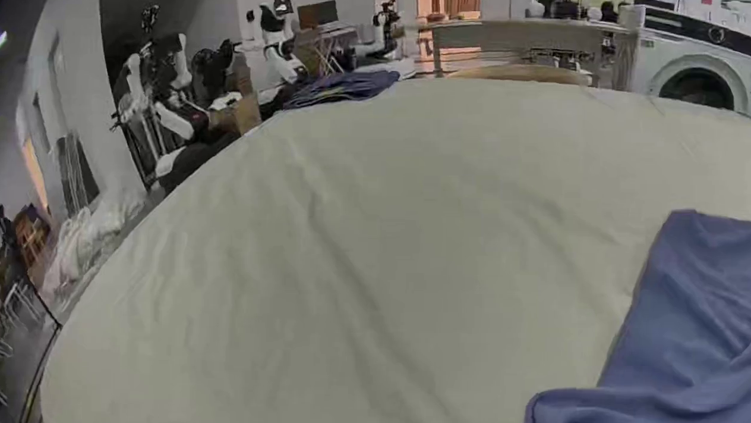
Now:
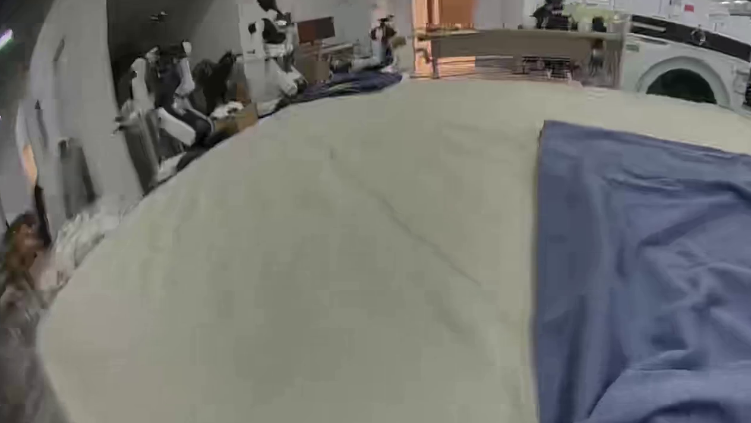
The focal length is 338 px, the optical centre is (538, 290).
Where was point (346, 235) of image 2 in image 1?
[328, 350]
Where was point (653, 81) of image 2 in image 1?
[667, 79]
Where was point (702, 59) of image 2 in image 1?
[721, 59]
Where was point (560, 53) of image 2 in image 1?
[570, 45]
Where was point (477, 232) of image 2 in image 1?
[477, 357]
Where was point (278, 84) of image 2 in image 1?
[278, 72]
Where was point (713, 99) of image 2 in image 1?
[731, 101]
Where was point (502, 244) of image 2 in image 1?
[505, 377]
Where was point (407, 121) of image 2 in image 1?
[398, 149]
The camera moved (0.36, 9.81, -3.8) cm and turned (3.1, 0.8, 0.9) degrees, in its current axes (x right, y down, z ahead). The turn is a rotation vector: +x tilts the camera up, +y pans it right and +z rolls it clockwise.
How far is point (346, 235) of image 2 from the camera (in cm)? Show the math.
Same point in image 1: (328, 350)
Lens distortion: too large to triangulate
Depth ≈ 23.7 cm
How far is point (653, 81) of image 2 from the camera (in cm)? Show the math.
Same point in image 1: (667, 79)
Lens distortion: too large to triangulate
Depth ≈ 121.4 cm
